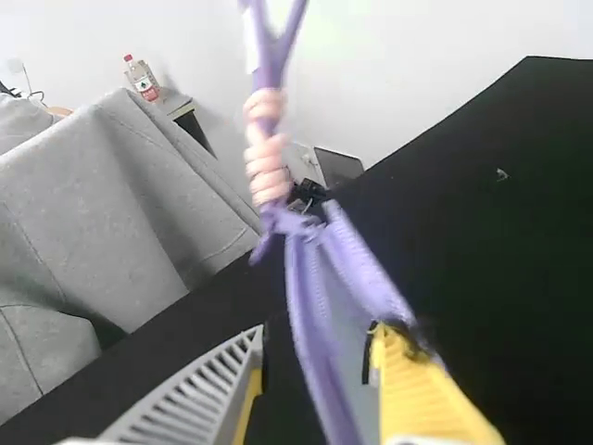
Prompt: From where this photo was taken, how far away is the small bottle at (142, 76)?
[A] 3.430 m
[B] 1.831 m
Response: B

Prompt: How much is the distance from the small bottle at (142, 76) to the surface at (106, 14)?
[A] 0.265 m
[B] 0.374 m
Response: A

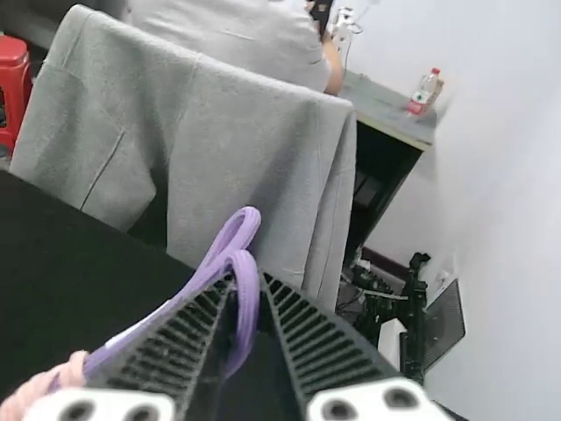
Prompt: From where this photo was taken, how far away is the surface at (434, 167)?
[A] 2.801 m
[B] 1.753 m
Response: B

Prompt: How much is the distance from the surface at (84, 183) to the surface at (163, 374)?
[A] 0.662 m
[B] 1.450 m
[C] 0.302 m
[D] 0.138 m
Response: A

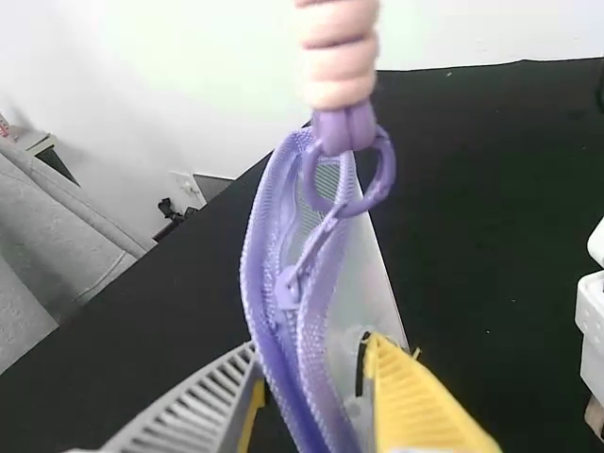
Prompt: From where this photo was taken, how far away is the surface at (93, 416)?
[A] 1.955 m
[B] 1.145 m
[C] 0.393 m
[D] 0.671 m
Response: C

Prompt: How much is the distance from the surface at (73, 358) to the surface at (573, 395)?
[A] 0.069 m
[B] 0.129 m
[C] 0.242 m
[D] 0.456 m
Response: D

